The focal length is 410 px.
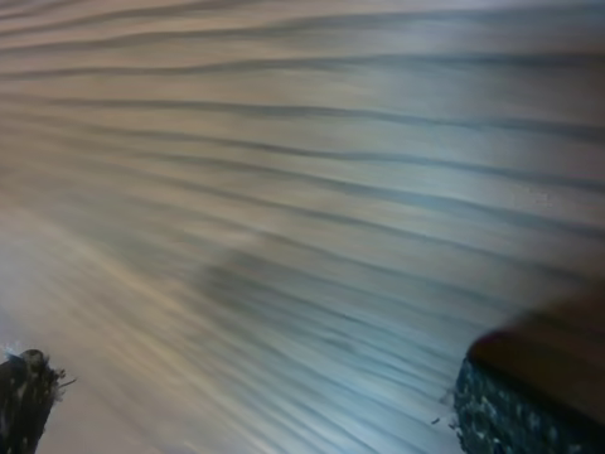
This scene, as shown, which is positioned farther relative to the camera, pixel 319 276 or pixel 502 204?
pixel 319 276

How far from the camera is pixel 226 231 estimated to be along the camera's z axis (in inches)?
4.82

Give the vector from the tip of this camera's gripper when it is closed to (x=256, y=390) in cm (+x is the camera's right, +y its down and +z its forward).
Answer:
(-0.5, 1.9, 3.9)

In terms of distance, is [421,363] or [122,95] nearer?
[421,363]

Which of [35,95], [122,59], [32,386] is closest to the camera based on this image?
[32,386]

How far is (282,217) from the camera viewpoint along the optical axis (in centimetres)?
11.2

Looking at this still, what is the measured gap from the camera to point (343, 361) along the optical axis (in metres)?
0.115

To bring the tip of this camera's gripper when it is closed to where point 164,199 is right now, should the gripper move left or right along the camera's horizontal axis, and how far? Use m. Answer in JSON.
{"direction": "left", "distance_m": 0.036}

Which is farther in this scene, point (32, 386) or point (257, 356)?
point (257, 356)

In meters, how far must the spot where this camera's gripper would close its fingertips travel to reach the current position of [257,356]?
0.036

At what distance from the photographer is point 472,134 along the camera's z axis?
8.7 centimetres

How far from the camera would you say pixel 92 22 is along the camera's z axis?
126 millimetres

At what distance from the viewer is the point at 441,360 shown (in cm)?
10.2

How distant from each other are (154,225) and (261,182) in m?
0.047

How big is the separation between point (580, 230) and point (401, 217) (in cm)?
3.3

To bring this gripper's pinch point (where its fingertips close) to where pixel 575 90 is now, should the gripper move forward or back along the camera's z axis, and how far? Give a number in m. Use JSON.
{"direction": "back", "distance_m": 0.017}

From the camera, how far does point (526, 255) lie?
88 mm

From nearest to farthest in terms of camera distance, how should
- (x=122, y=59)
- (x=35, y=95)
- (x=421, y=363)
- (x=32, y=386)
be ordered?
1. (x=32, y=386)
2. (x=421, y=363)
3. (x=122, y=59)
4. (x=35, y=95)

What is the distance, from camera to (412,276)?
0.327ft

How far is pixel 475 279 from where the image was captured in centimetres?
9.3

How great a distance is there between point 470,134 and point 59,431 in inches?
9.69

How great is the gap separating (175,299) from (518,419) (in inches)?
4.12

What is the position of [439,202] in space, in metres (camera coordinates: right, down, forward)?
(0.030, -0.005, 0.093)

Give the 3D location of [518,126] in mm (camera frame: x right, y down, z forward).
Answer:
(41, -19, 83)

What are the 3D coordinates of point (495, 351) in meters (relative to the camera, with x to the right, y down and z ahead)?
(0.043, 0.028, 0.095)

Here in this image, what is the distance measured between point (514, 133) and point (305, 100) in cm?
4.6

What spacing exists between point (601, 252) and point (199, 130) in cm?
9.9
